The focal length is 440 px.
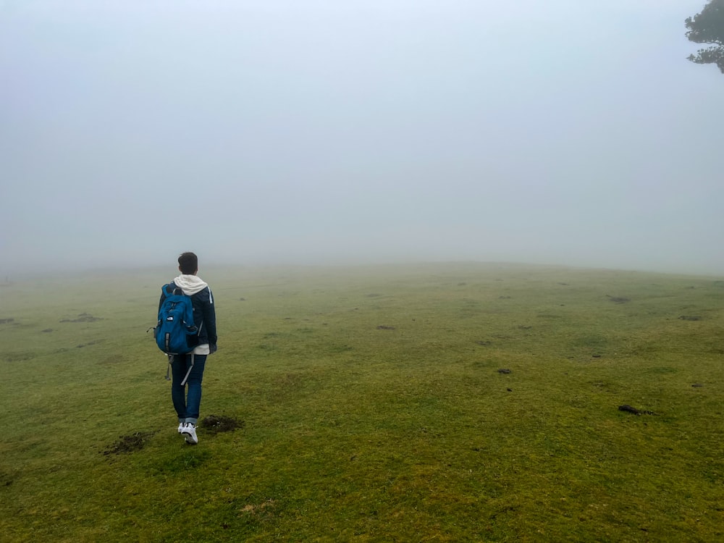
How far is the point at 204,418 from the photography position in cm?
523

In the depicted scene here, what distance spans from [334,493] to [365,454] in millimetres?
649

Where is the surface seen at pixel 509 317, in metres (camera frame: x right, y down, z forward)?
(3.75, 1.17, 11.29)

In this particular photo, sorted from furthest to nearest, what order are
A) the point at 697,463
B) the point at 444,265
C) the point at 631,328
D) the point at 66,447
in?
the point at 444,265 → the point at 631,328 → the point at 66,447 → the point at 697,463

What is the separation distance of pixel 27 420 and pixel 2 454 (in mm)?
1021

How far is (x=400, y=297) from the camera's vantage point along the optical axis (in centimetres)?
1633

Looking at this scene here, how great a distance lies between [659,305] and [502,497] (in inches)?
423

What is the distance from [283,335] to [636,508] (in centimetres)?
785

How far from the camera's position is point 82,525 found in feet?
11.1

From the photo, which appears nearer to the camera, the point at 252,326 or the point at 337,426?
the point at 337,426

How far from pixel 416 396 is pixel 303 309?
924cm

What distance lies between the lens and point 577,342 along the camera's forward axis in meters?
8.41

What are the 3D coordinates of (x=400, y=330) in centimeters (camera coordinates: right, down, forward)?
(87, 136, 1020)

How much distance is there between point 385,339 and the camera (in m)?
9.28

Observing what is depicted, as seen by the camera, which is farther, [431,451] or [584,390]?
[584,390]

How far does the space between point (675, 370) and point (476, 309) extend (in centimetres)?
665

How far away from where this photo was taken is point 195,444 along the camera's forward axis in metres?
4.57

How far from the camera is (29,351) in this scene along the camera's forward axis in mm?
9867

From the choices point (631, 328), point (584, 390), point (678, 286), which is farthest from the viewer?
point (678, 286)

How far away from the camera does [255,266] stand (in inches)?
2056

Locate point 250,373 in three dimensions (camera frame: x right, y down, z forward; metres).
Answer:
(-1.77, 1.63, 7.08)

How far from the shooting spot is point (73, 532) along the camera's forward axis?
10.8ft

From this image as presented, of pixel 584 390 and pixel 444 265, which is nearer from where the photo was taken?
pixel 584 390
